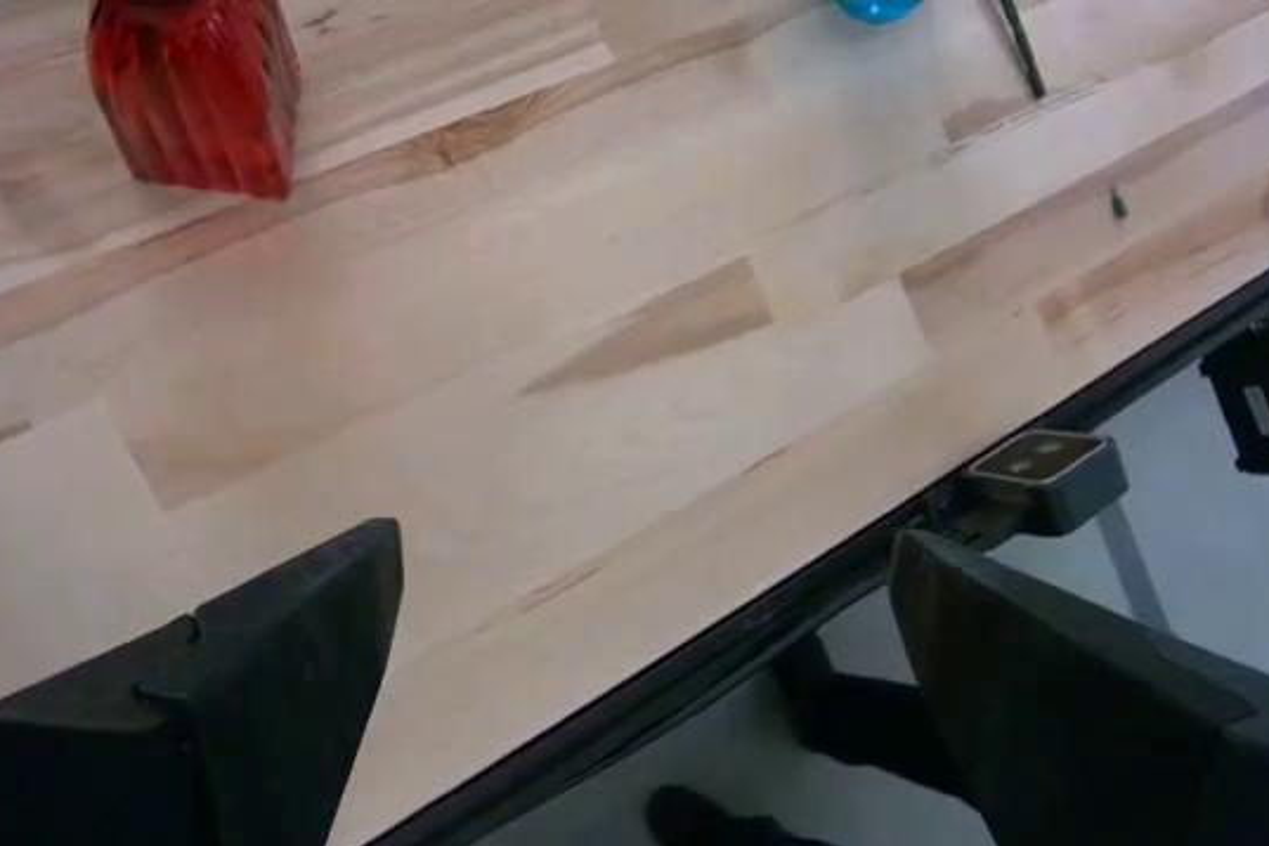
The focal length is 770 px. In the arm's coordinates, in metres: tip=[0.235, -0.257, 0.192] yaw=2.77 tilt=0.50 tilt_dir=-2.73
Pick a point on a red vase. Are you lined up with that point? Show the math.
Red vase: pixel (192, 57)
Where the gripper would land: (435, 481)
Gap right in the image ≈ -0.074 m
Gap up in the image ≈ 0.116 m
Image right, in the arm's axes = (cos(yaw), sin(yaw)) = (cos(2.77), sin(2.77)) = (-0.932, 0.363)
Image up, in the arm's axes = (-sin(yaw), cos(yaw)) = (-0.363, -0.932)
Move = gap right · image right + gap up · image up = -0.074 · (-0.932, 0.363) + 0.116 · (-0.363, -0.932) = (0.027, -0.135) m
Goal = tip + move = (0.235, -0.257) + (0.027, -0.135) = (0.262, -0.392) m
Distance to move = √(0.027² + (-0.135)²) = 0.138 m
Lined up (within 0.02 m)? 0.138 ≥ 0.02, so no
